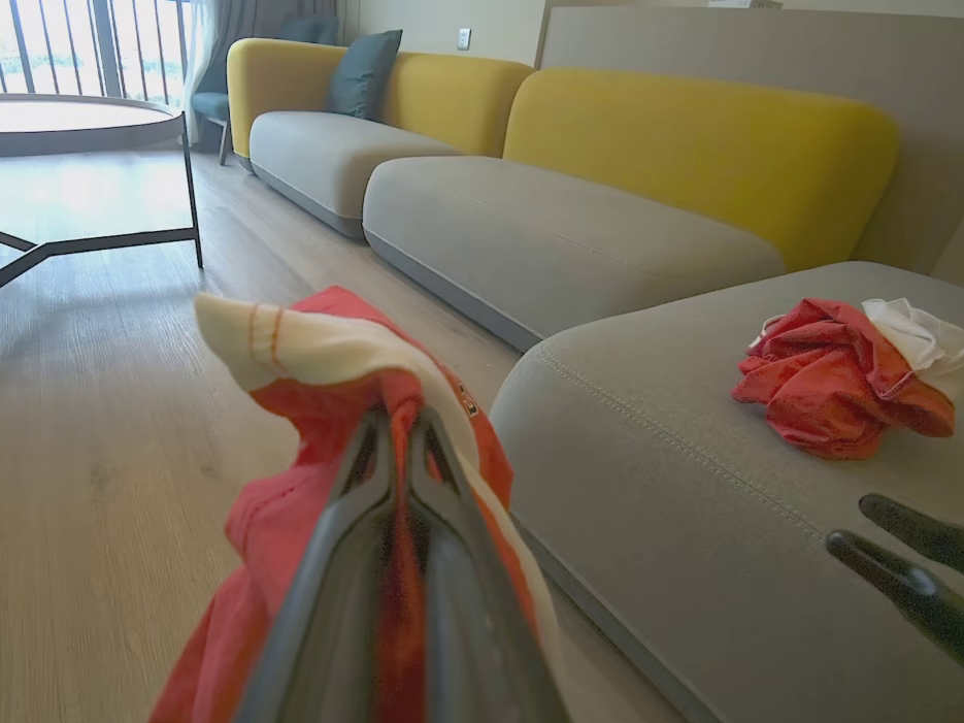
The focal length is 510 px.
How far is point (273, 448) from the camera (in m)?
0.920
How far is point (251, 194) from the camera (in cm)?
228.5
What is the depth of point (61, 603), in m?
0.637
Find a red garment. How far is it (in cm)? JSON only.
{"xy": [830, 380], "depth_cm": 42.8}
